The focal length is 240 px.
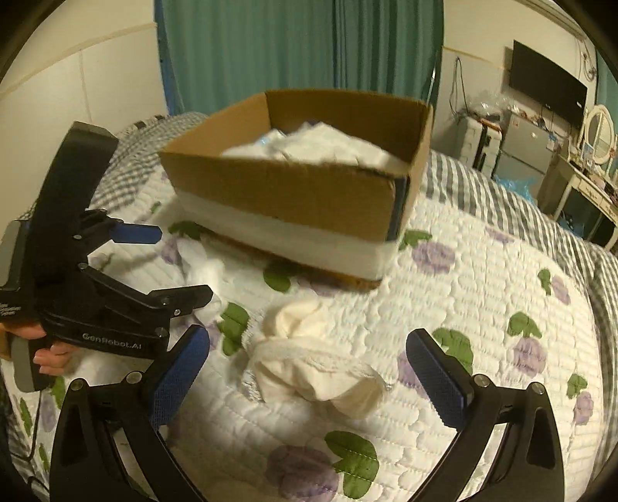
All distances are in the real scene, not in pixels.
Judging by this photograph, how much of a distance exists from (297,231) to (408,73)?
2123 mm

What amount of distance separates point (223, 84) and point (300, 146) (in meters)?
1.207

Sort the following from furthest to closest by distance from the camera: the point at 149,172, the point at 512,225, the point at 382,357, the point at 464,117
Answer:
the point at 464,117 → the point at 149,172 → the point at 512,225 → the point at 382,357

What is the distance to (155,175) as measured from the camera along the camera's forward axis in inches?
14.31

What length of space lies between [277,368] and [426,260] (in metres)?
0.174

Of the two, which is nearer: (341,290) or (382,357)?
(382,357)

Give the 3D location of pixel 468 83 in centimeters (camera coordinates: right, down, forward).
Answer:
(122.0, -133.5, 112.1)

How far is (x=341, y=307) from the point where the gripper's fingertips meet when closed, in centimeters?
6.5

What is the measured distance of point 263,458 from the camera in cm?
10.7

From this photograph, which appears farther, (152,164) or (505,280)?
(152,164)

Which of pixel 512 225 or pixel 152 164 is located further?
pixel 152 164

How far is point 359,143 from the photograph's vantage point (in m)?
0.196

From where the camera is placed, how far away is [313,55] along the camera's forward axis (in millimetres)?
1336

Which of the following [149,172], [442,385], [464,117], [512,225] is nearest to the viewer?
[442,385]

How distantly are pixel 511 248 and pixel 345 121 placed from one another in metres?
0.258

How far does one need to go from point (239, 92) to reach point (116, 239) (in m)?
1.292

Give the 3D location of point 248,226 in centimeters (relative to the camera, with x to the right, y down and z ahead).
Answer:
(-4.8, -2.6, 18.5)

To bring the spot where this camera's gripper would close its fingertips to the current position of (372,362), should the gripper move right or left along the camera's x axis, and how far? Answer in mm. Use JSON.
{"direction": "right", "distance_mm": 44}

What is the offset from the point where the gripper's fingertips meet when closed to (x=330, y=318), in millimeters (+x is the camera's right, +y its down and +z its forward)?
(16, 10, 53)

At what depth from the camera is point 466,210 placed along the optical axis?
0.260 metres

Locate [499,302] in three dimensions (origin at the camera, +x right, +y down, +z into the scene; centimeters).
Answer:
(18.2, 4.1, 17.1)

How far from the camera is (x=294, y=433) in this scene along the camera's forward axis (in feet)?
0.395

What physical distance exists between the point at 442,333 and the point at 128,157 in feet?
3.010

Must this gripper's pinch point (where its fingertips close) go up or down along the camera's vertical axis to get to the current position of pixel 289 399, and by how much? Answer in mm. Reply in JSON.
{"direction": "down", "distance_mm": 56}

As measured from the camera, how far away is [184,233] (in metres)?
0.259

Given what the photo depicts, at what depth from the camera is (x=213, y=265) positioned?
201 mm

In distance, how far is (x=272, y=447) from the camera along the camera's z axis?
113mm
